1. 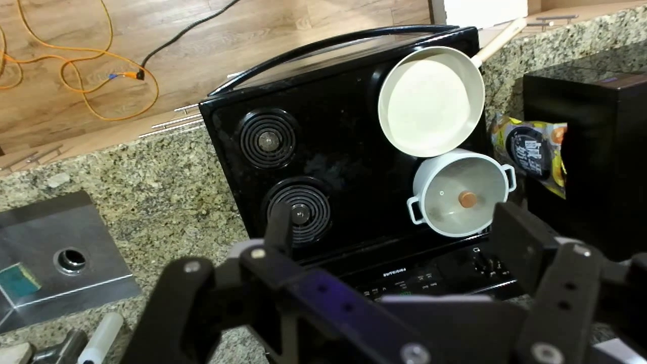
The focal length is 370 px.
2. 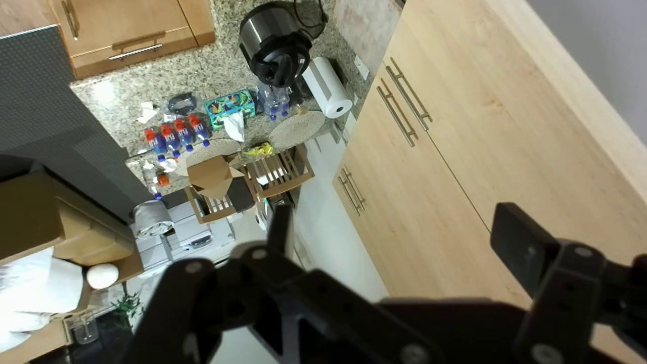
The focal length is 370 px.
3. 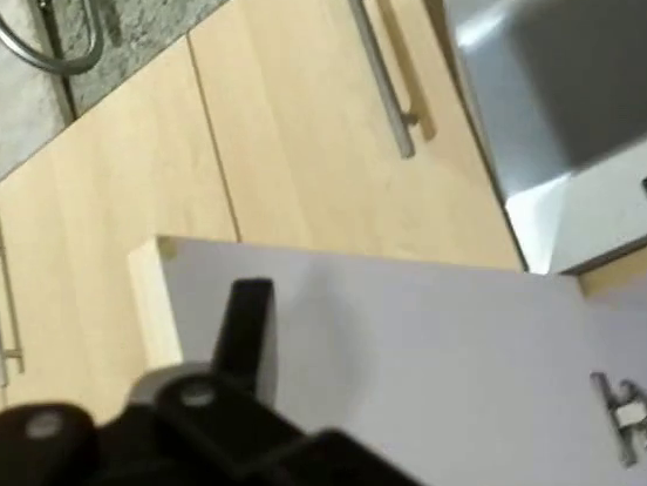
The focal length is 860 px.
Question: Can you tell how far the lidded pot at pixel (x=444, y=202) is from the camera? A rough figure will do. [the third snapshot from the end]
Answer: Approximately 103 cm.

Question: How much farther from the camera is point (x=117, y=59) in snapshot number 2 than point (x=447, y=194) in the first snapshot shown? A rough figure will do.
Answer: 40 cm.

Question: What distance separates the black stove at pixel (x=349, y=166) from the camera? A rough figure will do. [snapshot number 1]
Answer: Approximately 106 cm.

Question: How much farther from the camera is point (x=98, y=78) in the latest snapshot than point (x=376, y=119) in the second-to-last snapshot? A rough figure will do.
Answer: 24 cm.

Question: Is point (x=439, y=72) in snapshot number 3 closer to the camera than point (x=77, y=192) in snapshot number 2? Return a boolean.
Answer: True

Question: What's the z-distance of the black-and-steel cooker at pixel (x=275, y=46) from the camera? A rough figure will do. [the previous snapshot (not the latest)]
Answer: Approximately 134 cm.

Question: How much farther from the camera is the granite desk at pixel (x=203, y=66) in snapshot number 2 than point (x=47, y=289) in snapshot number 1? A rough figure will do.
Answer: 32 cm.

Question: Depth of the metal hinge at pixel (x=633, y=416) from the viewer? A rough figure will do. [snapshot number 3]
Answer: Approximately 55 cm.

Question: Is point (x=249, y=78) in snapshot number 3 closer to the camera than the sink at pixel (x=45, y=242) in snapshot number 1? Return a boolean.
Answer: True

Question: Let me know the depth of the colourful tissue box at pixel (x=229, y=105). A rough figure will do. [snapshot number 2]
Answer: Approximately 179 cm.

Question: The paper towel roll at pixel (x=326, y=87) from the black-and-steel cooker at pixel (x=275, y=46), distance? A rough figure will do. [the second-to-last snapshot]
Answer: Approximately 49 cm.

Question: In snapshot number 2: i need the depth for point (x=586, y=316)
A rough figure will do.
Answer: Approximately 8 cm.

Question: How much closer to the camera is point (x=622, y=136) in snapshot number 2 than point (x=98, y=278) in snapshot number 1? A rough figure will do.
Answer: 72 cm.

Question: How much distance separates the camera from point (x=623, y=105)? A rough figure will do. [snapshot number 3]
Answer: Approximately 54 cm.

